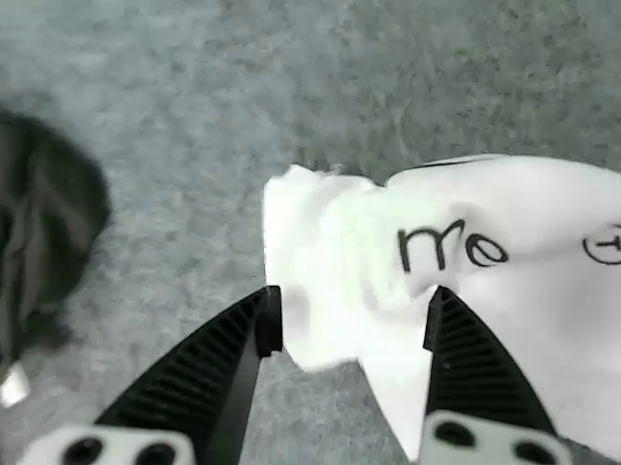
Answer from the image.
Operator: Compute the depth of the surface at column 44, row 48 in camera coordinates. Measure in inches.
Robot: 6.0 inches
Operator: How far is it from the surface at column 99, row 113 over to the surface at column 44, row 48? Measure in inches.
Robot: 1.1 inches
Operator: Give me the range from the camera to the surface at column 99, row 113. Measure in inches.
Robot: 6.2 inches
